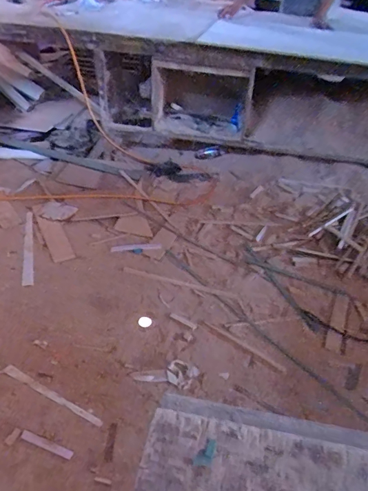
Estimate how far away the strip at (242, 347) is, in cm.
153.3
